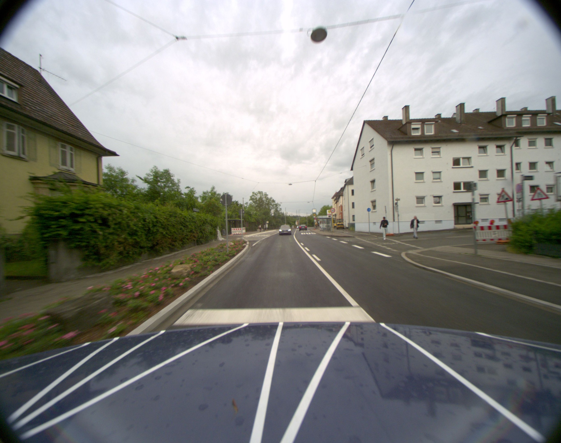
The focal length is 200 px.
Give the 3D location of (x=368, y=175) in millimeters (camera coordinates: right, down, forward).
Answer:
(11506, -6406, 26130)

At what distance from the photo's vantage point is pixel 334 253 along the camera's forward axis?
10.1 meters

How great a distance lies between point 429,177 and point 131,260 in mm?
26419

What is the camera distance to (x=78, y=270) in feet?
20.4

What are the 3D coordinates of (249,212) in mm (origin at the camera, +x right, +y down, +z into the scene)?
(-8392, -2908, 50760)

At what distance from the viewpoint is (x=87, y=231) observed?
240 inches

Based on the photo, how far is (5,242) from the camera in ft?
13.7

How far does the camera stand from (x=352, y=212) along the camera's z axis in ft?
143

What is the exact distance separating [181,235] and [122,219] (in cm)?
439

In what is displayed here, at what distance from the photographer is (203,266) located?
753cm

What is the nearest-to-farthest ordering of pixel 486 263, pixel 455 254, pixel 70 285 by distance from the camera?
1. pixel 70 285
2. pixel 486 263
3. pixel 455 254

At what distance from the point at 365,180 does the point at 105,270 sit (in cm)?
2784

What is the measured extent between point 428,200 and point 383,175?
5235 mm

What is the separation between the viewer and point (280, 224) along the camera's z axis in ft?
254

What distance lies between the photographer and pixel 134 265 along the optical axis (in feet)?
28.3

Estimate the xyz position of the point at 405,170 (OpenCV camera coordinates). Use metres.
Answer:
(13.33, -5.74, 21.12)

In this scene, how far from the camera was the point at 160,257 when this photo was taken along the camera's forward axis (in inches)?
402

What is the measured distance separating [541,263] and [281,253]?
379 inches

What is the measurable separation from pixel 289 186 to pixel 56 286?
24.4 m

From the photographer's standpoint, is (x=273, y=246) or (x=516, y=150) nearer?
(x=273, y=246)

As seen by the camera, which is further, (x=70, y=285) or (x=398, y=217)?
(x=398, y=217)

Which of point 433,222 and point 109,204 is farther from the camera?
point 433,222

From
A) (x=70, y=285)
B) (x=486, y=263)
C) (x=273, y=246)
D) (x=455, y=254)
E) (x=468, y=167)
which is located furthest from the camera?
(x=468, y=167)
